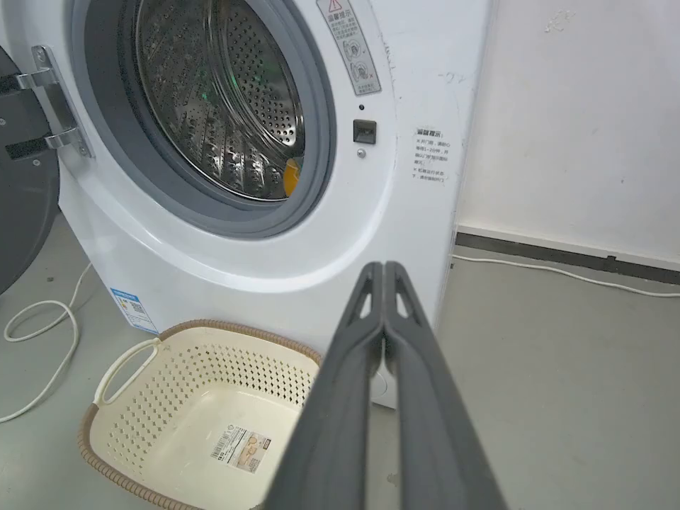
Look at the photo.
<question>What's the depth of point (276, 229) in this frame? I need it in millimeters. Roughly is fine. Answer in a sentence.</question>
<answer>It's roughly 452 millimetres from the lens.</answer>
<question>how far point (618, 184) from point (489, 263)
I need it in millimeters. Roughly is fine. Answer in a sentence.</question>
<answer>I get 343 millimetres.</answer>
<question>Guess how far point (144, 394) is from the lens. I need it in millimeters. Roughly is fine. Tell me briefly.</question>
<answer>Roughly 556 millimetres.</answer>
<question>Camera-to-point (562, 218) range? I need it in millimeters. Roughly is fine. Tell me briefly.</question>
<answer>797 millimetres from the camera.</answer>
<question>Quick one: depth of point (489, 263)? I need it in millimeters. Roughly is fine. Tell me briefly.</question>
<answer>About 901 millimetres.</answer>
<question>Report the depth value at point (18, 491). I need it in millimeters. Roughly is fine. Tell me briefly.</question>
<answer>About 550 millimetres from the camera.</answer>
<question>Give me the depth of point (618, 184). I need it in millimeters. Roughly is fine. Tell me briefly.</question>
<answer>Roughly 703 millimetres.</answer>
